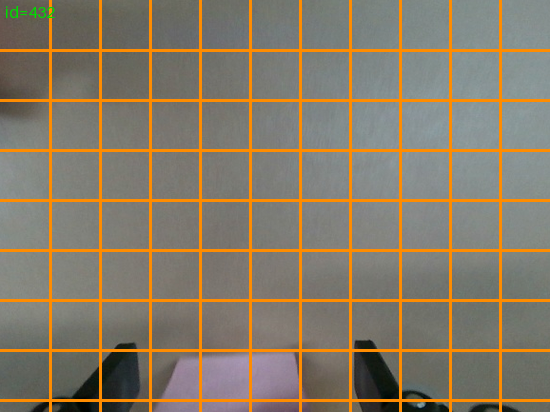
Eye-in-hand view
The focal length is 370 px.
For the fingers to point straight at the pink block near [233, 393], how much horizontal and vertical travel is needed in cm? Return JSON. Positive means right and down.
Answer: {"right_cm": -1, "down_cm": 2}
